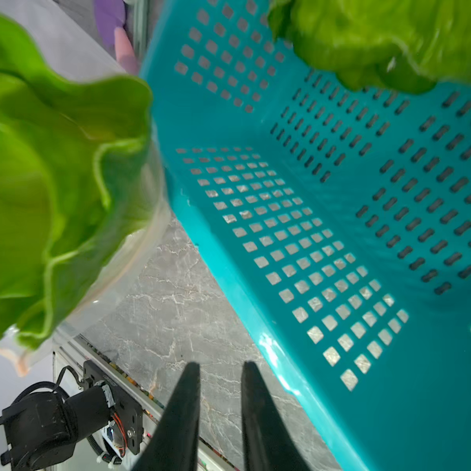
> Would moving the gripper 11 in in its pointing direction leave it still before the teal basket at (369,204)? Return JSON.
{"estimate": false}
> Which direction, left or right, aligns the end effector with the teal basket at (369,204)? Return JSON.
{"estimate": "right"}
> Vertical offset of the teal basket at (369,204) w.r.t. gripper axis, tool frame. [inches] Return JSON. Use signs: + is up.
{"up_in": 0.8}
